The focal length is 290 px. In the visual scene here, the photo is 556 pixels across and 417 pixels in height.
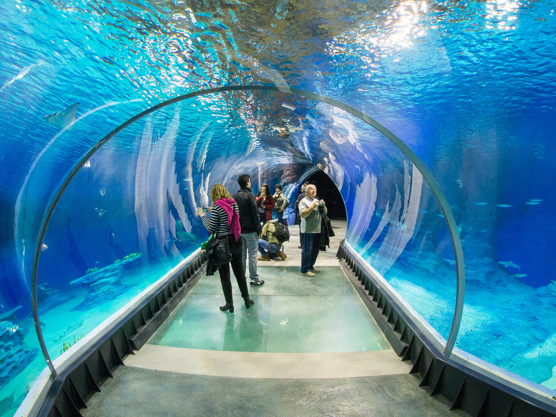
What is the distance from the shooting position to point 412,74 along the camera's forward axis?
3273mm

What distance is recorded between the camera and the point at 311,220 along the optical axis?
21.8 feet

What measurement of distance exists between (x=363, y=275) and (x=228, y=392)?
4094 mm

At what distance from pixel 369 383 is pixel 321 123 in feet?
16.2

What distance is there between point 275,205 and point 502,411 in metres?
7.77

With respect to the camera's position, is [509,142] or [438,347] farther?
[509,142]

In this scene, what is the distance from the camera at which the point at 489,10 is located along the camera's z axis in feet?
7.57

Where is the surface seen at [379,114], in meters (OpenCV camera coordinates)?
(1.36, -1.26, 3.90)

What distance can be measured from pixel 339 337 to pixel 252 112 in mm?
5000

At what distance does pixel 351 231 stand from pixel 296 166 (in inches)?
401

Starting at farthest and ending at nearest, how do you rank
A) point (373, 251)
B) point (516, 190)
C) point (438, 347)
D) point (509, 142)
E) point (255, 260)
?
point (373, 251) > point (255, 260) > point (516, 190) > point (509, 142) > point (438, 347)

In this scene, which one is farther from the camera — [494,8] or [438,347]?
[438,347]

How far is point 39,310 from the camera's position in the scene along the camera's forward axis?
5.64 m

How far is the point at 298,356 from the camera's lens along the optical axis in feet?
12.8

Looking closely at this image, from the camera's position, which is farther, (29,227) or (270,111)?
(270,111)

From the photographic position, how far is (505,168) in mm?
4526

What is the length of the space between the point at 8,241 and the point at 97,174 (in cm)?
331

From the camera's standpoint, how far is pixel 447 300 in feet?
18.9

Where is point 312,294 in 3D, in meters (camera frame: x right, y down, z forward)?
(0.71, 1.79, 6.12)

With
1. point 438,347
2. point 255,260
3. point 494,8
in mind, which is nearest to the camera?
point 494,8

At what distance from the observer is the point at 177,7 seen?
258cm

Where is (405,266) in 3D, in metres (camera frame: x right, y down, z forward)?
(2.61, 1.19, 5.96)

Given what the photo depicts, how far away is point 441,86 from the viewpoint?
10.7 ft
